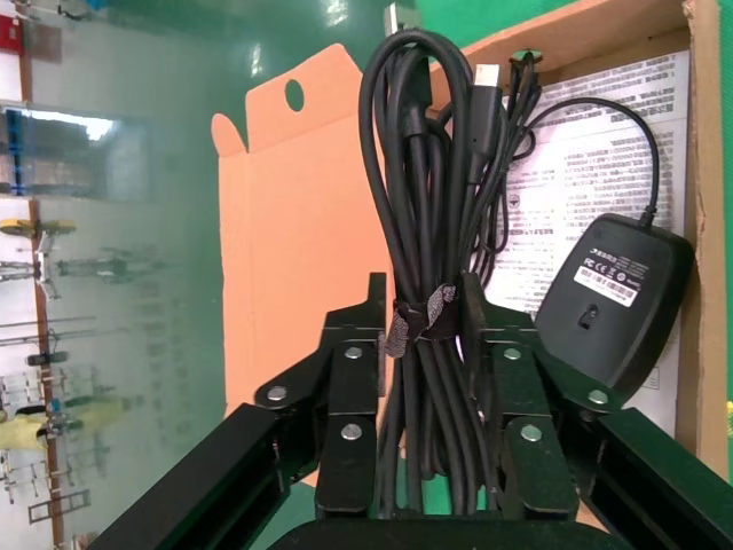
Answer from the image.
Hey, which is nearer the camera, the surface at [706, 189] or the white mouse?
not found
Judging from the image, how far is the mouse at [613, 298] from the surface at [641, 133] in centimeters?
around 8 centimetres
Where in the image can you see a printed leaflet?
[597, 173]
Which is more close to camera, the surface at [439, 210] or the surface at [276, 245]?
the surface at [439, 210]
